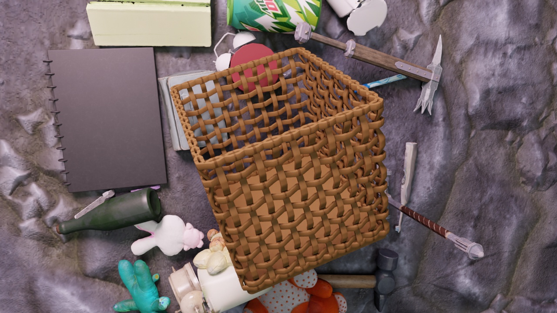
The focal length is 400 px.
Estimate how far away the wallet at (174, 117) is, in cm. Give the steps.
Edges: (172, 75), (189, 149)
Actual span across the view ~ 13.0 cm
Apparent span = sqrt((189 - 172)**2 + (149 - 75)**2) = 76 px
Depth = focal length * actual span / apparent span = 400 * 13.0 / 76 = 68.4 cm
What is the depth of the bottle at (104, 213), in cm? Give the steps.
Edges: (56, 225), (160, 203)
Actual span across the view ~ 17.9 cm
Apparent span = sqrt((160 - 56)**2 + (225 - 203)**2) = 106 px
Depth = focal length * actual span / apparent span = 400 * 17.9 / 106 = 67.5 cm
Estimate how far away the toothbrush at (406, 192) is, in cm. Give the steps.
Edges: (410, 142), (399, 231)
Actual span across the view ~ 18.1 cm
Apparent span = sqrt((410 - 399)**2 + (231 - 142)**2) = 90 px
Depth = focal length * actual span / apparent span = 400 * 18.1 / 90 = 80.4 cm
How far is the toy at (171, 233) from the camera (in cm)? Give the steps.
Edges: (132, 243), (203, 244)
Actual span across the view ~ 12.6 cm
Apparent span = sqrt((203 - 132)**2 + (244 - 243)**2) = 71 px
Depth = focal length * actual span / apparent span = 400 * 12.6 / 71 = 71.0 cm
